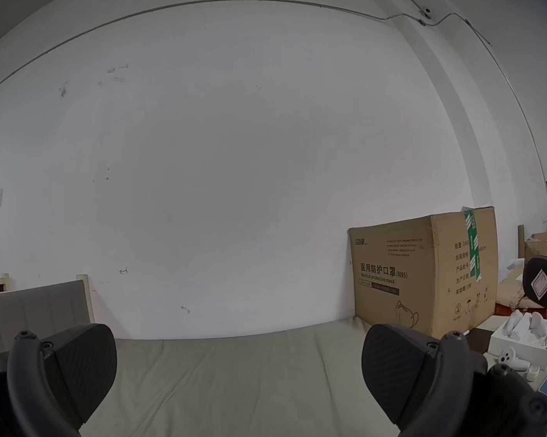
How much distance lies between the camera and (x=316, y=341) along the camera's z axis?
884mm

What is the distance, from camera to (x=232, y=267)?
108.8 cm

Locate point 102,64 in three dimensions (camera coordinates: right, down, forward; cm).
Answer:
(-128.2, -125.6, 109.1)

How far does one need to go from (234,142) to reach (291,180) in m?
0.379

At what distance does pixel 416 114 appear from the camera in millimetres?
1436

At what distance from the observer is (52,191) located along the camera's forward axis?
92.3cm

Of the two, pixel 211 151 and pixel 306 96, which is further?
pixel 306 96

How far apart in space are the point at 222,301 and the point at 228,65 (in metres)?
1.473

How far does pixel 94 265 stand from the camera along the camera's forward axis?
942 millimetres

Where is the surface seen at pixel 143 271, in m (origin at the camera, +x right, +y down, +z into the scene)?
(-0.677, 0.282, 0.998)

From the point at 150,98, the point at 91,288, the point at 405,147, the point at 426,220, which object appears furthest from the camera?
the point at 405,147

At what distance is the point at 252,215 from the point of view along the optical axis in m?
1.141

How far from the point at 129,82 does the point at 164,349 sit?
168.4 centimetres

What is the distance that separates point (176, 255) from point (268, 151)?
0.753 meters

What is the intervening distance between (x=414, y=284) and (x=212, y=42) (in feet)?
6.194

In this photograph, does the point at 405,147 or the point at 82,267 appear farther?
the point at 405,147

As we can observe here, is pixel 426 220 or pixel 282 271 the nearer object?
pixel 426 220

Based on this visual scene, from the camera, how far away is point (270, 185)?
3.862 ft

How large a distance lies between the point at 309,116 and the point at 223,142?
558 mm

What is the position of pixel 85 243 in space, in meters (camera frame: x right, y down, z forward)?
(-1.067, 0.141, 0.944)

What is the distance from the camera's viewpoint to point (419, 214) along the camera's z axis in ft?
4.324

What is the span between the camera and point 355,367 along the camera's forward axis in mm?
621

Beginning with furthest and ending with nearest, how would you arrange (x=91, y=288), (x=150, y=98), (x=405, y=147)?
(x=405, y=147), (x=150, y=98), (x=91, y=288)
